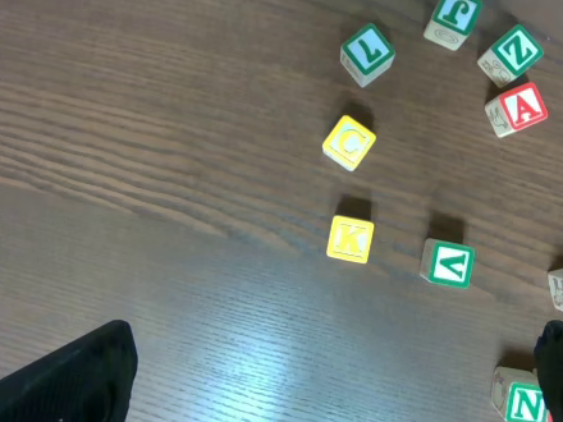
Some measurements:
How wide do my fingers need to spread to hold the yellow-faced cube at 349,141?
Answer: 0.030 metres
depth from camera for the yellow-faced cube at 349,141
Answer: 0.304 metres
